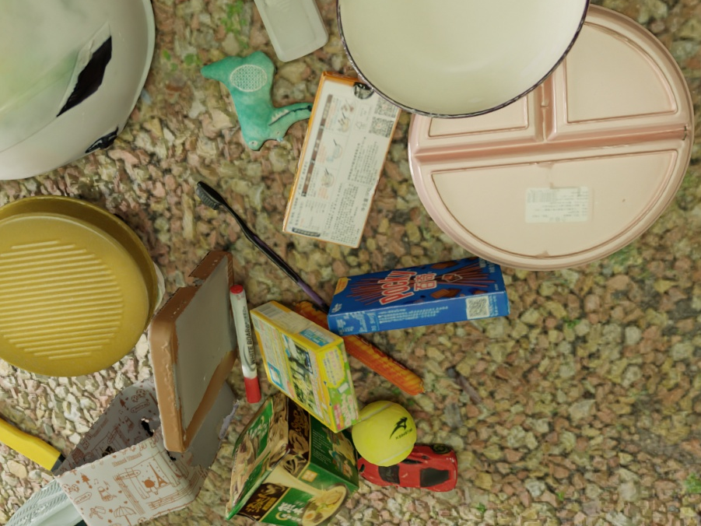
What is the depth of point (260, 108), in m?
0.64
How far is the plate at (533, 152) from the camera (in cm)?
60.1
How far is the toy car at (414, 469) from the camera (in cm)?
76.5
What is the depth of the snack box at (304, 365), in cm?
69.0
